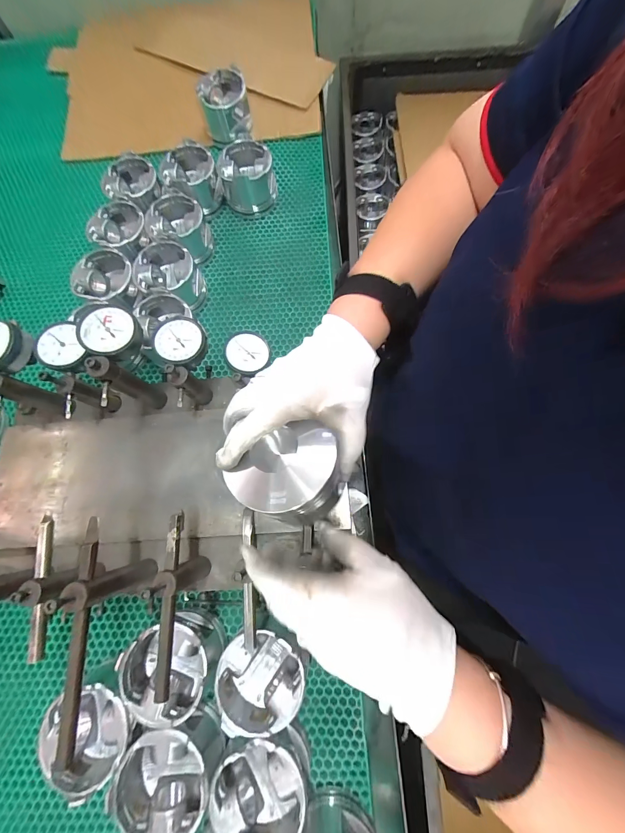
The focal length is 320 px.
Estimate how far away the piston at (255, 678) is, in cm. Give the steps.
Opposite edges: (260, 630), (260, 737)
Actual size ≈ 12.9 cm
Apparent size = 737 − 630 = 107 px
Depth = focal length × actual size ÷ apparent size = 320 × 12.9 ÷ 107 = 38.6 cm
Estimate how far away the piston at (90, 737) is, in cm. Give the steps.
Opposite edges: (84, 685), (83, 803)
Actual size ≈ 14.2 cm
Apparent size = √((84 − 83)² + (803 − 685)²) = 118 px
Depth = focal length × actual size ÷ apparent size = 320 × 14.2 ÷ 118 = 38.5 cm
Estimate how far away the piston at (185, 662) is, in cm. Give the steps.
Opposite edges: (177, 613), (176, 726)
Actual size ≈ 14.2 cm
Apparent size = √((177 − 176)² + (726 − 613)²) = 113 px
Depth = focal length × actual size ÷ apparent size = 320 × 14.2 ÷ 113 = 40.2 cm
